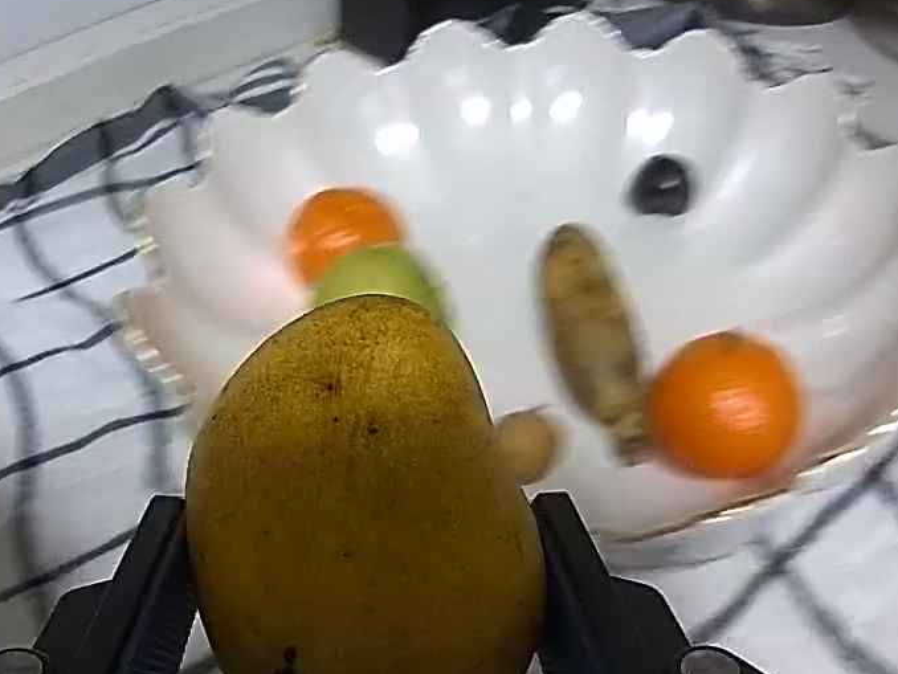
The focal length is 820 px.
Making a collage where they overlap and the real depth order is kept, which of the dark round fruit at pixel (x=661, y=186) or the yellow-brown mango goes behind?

the dark round fruit

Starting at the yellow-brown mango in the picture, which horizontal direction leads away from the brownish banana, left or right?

left

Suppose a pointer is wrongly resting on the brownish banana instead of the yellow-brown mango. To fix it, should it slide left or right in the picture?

left

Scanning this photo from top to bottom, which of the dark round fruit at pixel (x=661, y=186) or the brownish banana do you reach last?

the brownish banana

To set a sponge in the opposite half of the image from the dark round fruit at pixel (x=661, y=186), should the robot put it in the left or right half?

left

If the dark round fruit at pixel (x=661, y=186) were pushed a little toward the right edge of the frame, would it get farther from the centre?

yes

